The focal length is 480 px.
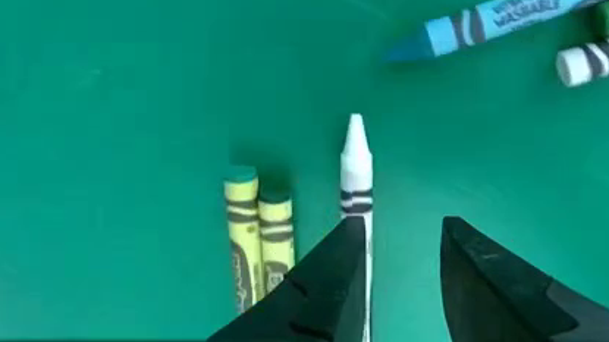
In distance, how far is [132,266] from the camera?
0.499ft

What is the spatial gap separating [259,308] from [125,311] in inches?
4.21

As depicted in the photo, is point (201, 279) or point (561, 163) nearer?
point (561, 163)

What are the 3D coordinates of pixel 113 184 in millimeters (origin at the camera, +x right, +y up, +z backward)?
(-53, -4, -143)

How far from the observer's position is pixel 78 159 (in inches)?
5.60

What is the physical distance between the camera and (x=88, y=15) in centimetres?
12.8

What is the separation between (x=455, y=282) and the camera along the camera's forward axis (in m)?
0.089

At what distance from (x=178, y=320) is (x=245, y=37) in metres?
0.091

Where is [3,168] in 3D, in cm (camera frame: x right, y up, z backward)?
(-8.5, 0.1, -14.7)

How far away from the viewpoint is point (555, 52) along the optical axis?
0.111 m

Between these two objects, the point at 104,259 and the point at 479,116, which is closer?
the point at 479,116

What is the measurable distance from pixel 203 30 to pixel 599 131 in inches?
4.16

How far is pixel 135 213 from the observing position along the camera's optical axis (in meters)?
0.145

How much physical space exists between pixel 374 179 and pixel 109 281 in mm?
88

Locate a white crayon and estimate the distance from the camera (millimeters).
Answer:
(358, 201), 130 millimeters

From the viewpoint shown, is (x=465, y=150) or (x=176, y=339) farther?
(x=176, y=339)

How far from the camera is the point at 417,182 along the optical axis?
0.422 ft

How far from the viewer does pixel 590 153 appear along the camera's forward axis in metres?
0.118
